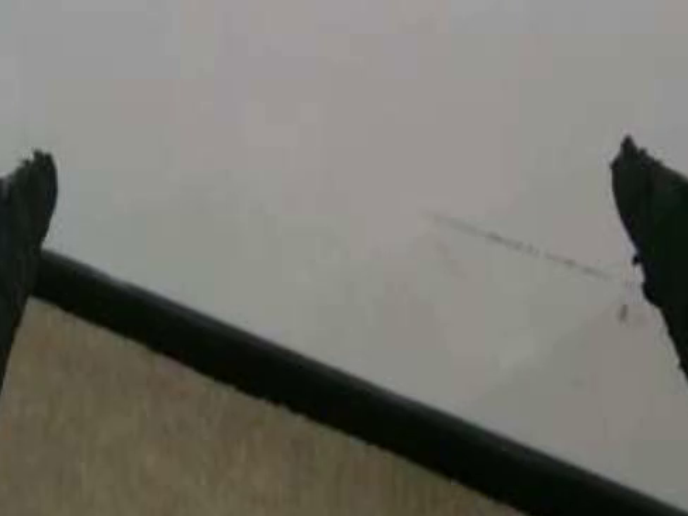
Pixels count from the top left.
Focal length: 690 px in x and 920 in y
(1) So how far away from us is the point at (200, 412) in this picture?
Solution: Around 68.0 centimeters.
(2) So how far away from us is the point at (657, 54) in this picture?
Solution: Around 46.2 centimeters.
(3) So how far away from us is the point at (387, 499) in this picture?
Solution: Around 65.8 centimeters.
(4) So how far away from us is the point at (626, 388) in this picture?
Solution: Around 58.1 centimeters.
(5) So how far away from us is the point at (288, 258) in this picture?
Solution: Around 63.1 centimeters.
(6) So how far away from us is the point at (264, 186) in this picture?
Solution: Around 60.5 centimeters.
